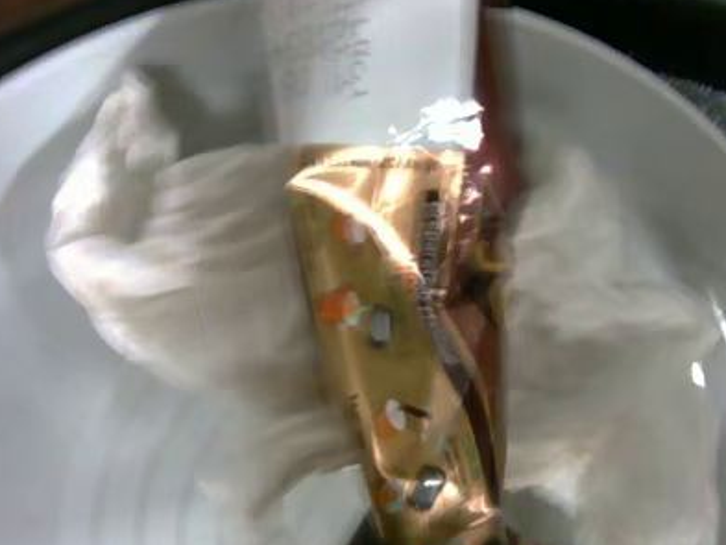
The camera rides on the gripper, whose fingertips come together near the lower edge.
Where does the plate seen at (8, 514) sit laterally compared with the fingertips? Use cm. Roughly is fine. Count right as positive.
-7

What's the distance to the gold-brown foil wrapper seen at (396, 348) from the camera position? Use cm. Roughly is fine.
9

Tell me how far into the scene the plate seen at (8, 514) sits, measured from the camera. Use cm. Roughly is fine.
10

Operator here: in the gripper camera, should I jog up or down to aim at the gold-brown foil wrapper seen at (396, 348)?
up

